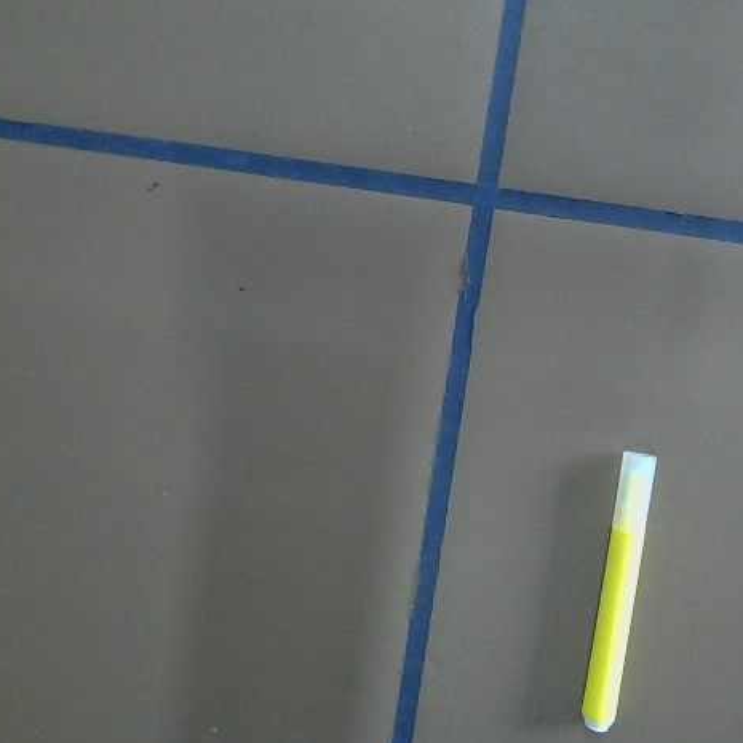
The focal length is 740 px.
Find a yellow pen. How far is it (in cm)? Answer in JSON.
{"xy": [617, 593], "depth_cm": 35.1}
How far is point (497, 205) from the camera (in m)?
0.351
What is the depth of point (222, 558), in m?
0.364
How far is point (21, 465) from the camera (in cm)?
36.7
